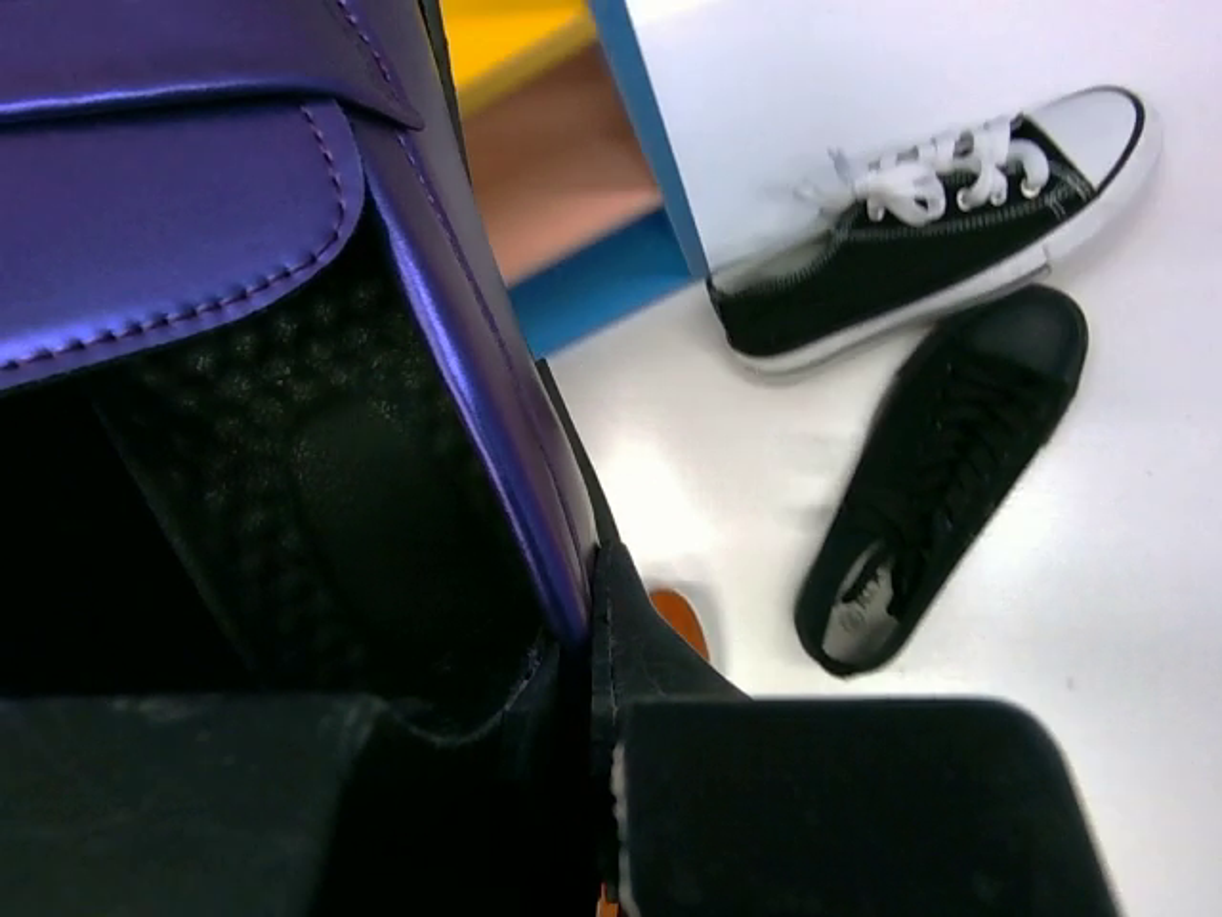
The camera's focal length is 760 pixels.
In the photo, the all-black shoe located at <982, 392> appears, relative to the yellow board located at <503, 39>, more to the right.
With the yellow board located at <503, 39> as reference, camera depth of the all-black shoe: farther.
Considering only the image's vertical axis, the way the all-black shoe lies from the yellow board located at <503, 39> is down.
